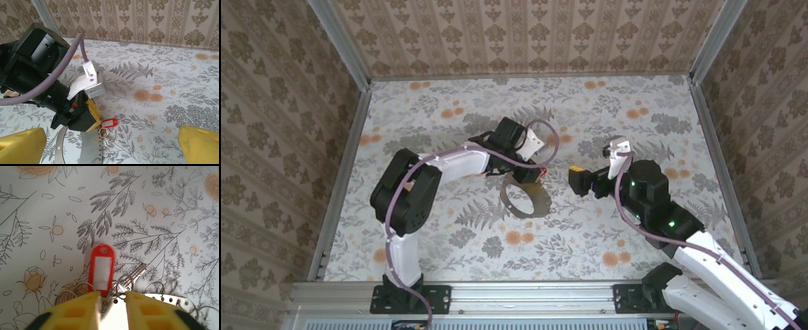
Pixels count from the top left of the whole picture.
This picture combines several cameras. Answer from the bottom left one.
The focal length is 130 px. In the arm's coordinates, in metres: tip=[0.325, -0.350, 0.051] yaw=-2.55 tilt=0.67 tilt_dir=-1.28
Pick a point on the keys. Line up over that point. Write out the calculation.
Keys: at (101, 269)
Where the gripper would land: (105, 291)
Error right in the image: about -0.004 m
Error up in the image: about 0.021 m
Image right, in the arm's axes = (cos(yaw), sin(yaw)) = (cos(-2.55), sin(-2.55)) = (-0.830, -0.558)
Image up, in the arm's axes = (-sin(yaw), cos(yaw)) = (0.558, -0.830)
Move = error right * image right + error up * image up = -0.004 * (-0.830, -0.558) + 0.021 * (0.558, -0.830) = (0.015, -0.015) m
New position = tip + move = (0.325, -0.350) + (0.015, -0.015) = (0.340, -0.365) m
Distance to move = sqrt(0.015^2 + (-0.015)^2) = 0.021 m
Lined up already (within 0.02 m)? 0.021 >= 0.02, so no
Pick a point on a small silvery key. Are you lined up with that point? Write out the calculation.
Small silvery key: at (133, 275)
Where the gripper would land: (105, 291)
Error right in the image: about 0.029 m
Error up in the image: about 0.013 m
Image right, in the arm's axes = (cos(yaw), sin(yaw)) = (cos(-2.55), sin(-2.55)) = (-0.830, -0.558)
Image up, in the arm's axes = (-sin(yaw), cos(yaw)) = (0.558, -0.830)
Move = error right * image right + error up * image up = 0.029 * (-0.830, -0.558) + 0.013 * (0.558, -0.830) = (-0.017, -0.027) m
New position = tip + move = (0.325, -0.350) + (-0.017, -0.027) = (0.308, -0.377) m
Distance to move = sqrt((-0.017)^2 + (-0.027)^2) = 0.032 m
Lined up (within 0.02 m)? 0.032 >= 0.02, so no
